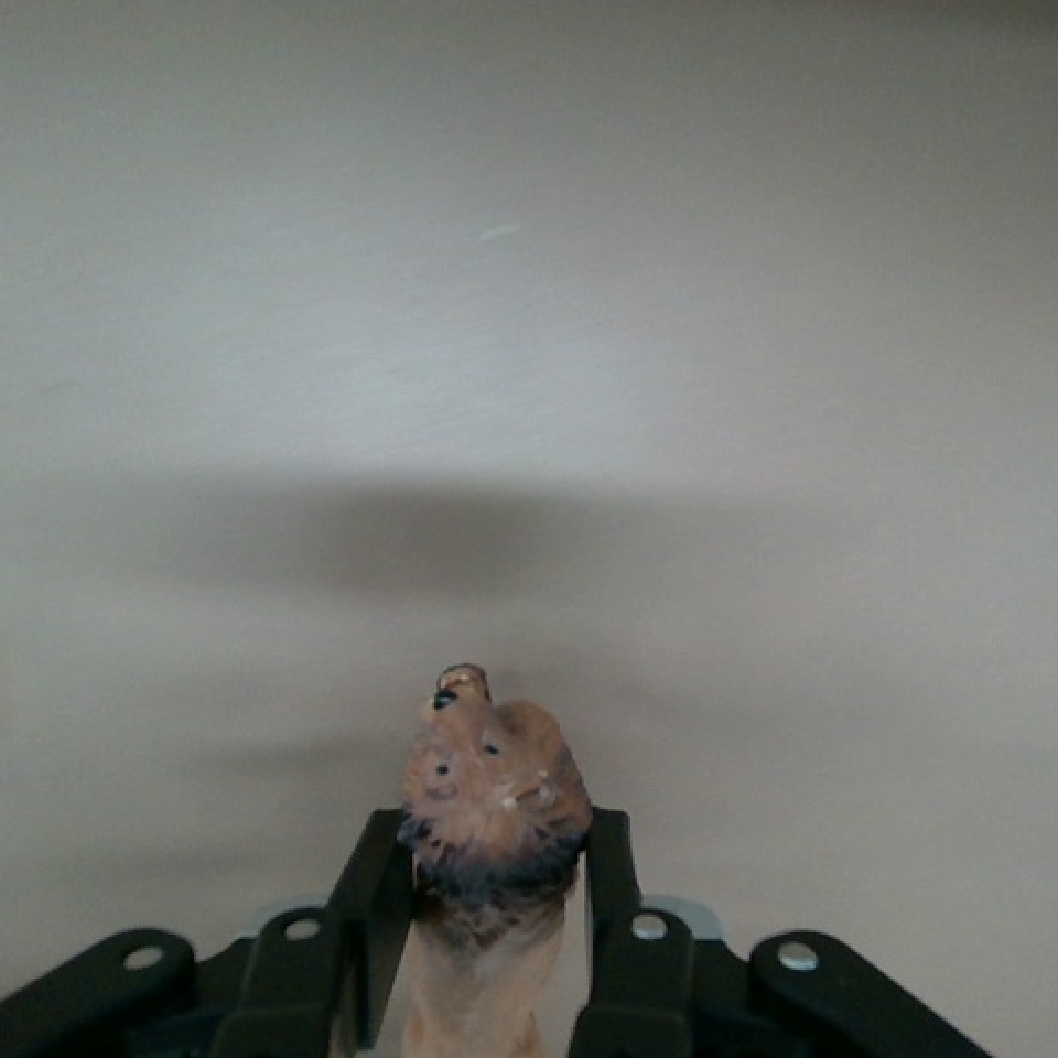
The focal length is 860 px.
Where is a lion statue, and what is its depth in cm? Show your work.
Pixel: (492, 801)
Opposite edges: (413, 861), (578, 861)
Apparent span = 578 - 413 = 165 px
Actual span ≈ 2.7 cm
Depth = focal length * actual span / apparent span = 860 * 2.7 / 165 = 14.1 cm
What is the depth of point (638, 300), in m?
0.239
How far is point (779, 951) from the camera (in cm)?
10.9
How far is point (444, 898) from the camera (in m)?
0.139
